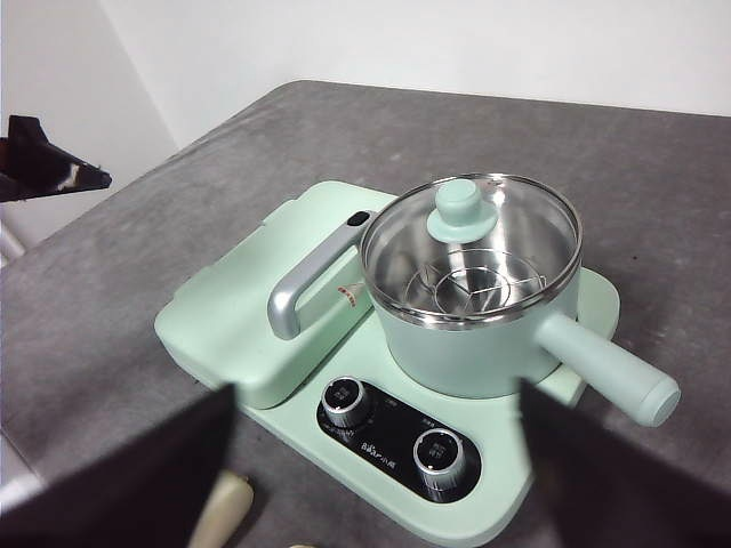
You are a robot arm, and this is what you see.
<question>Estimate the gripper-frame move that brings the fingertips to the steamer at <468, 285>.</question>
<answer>Right: 2.8in / down: 3.0in / forward: 10.0in.</answer>
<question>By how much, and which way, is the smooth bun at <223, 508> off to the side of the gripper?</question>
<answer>Left: 4.4in.</answer>
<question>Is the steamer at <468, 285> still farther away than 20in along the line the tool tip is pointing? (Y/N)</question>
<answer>N.</answer>
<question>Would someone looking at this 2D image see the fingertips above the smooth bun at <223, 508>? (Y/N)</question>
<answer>Y.</answer>
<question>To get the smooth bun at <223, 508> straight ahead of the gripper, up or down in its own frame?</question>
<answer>Down.</answer>
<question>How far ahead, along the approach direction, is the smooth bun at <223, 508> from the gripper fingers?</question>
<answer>Roughly 7.5in.</answer>
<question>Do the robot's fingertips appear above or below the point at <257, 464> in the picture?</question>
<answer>Above.</answer>
